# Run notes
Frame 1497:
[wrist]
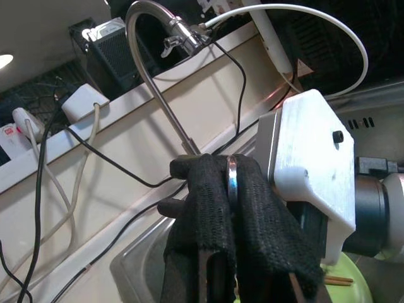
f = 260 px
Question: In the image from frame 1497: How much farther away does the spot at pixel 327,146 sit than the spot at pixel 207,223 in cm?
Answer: 4.7 centimetres

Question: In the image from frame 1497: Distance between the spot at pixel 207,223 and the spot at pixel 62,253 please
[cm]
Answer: 52.5 centimetres

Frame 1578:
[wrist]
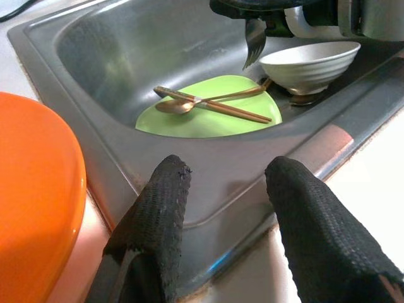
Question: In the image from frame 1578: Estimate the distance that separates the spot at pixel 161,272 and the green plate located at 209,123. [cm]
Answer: 27.9 centimetres

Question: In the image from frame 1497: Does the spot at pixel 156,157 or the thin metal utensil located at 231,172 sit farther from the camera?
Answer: the spot at pixel 156,157

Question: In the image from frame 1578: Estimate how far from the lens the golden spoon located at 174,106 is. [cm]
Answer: 38.6 centimetres

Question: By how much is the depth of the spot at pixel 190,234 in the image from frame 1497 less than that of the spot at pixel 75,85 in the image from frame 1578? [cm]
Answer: 13.2 centimetres

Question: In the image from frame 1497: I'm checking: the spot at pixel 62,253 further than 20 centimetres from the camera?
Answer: yes

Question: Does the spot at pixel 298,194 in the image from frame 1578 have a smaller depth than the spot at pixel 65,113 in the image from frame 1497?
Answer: yes

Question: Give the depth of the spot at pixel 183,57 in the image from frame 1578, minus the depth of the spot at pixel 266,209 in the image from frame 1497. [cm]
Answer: 33.4 centimetres

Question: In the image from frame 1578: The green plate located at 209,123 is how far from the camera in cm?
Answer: 33.1 centimetres

